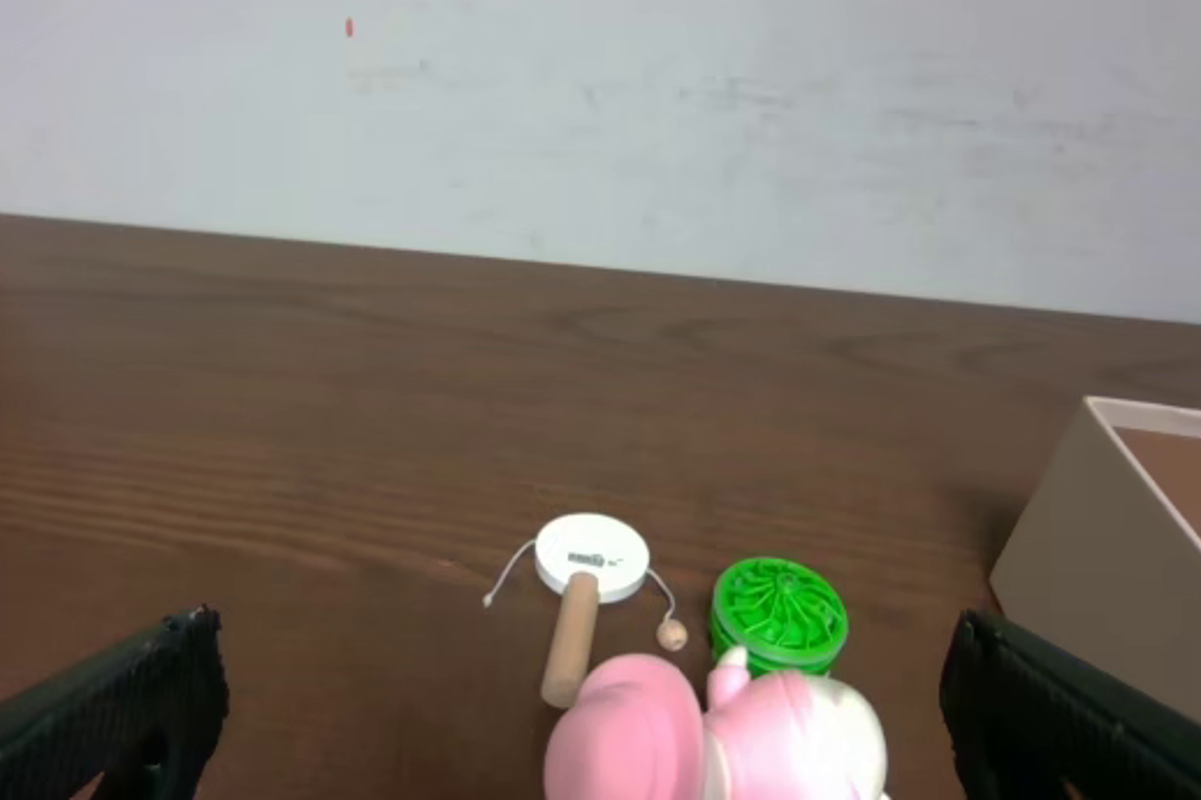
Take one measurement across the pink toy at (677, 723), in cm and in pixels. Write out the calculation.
Real size: about 9.9 cm
Edge pixels: (559, 723), (877, 723)
Apparent size = 877 - 559 = 318 px
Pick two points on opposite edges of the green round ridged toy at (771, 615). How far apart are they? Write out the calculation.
Real size: about 5.2 cm
Edge pixels: (712, 615), (845, 615)
Apparent size = 845 - 712 = 133 px
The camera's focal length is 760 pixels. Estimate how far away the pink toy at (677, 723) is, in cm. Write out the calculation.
Distance = focal length * real size / apparent size = 760 * 9.9 / 318 = 23.7 cm
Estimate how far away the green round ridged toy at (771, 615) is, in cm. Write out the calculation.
Distance = focal length * real size / apparent size = 760 * 5.2 / 133 = 29.7 cm
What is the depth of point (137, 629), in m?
0.291
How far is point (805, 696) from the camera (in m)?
0.234
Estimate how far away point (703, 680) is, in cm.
28.8
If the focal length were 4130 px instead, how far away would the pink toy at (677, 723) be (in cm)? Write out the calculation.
Distance = focal length * real size / apparent size = 4130 * 9.9 / 318 = 128.6 cm
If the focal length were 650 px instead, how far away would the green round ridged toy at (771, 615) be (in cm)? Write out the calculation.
Distance = focal length * real size / apparent size = 650 * 5.2 / 133 = 25.4 cm
